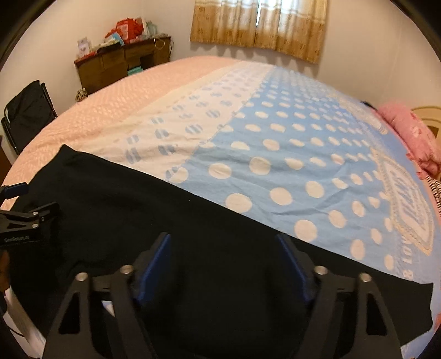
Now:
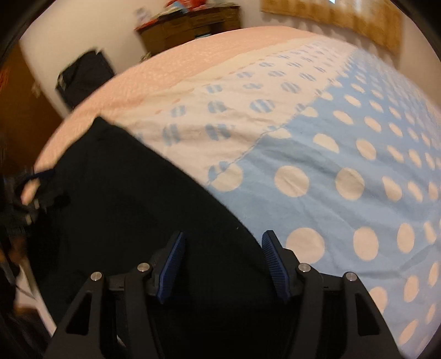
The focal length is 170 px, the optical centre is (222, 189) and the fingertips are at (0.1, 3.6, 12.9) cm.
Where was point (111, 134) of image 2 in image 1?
[81, 158]
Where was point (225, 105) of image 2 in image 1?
[168, 131]
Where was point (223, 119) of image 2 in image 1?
[168, 141]
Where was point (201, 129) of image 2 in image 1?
[155, 149]
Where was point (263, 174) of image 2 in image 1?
[201, 170]
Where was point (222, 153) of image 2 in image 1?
[172, 162]
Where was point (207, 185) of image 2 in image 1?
[166, 181]
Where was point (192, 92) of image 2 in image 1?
[140, 124]
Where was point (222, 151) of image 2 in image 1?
[171, 161]
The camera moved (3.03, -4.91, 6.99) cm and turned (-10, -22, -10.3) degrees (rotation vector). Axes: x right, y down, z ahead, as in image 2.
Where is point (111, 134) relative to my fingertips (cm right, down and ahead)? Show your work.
In image 1: (81, 158)
Lens distortion: too large to triangulate
Depth: about 20.6 cm
Right of the camera: about -16.7 cm
Down from the camera: about -8.3 cm
Offset = (right, down, depth) - fingertips = (-16.7, -8.3, 20.6) - (0.1, 3.6, 12.9) = (-16.8, -11.9, 7.7) cm
Between the fingers? no
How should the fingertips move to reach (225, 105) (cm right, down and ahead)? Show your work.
In image 1: (168, 131)
Lens distortion: too large to triangulate
Depth: about 20.0 cm
Right of the camera: about 0.5 cm
Down from the camera: about -11.0 cm
Offset = (right, down, depth) - fingertips = (0.5, -11.0, 20.0) - (0.1, 3.6, 12.9) = (0.4, -14.6, 7.1) cm
Between the fingers? no
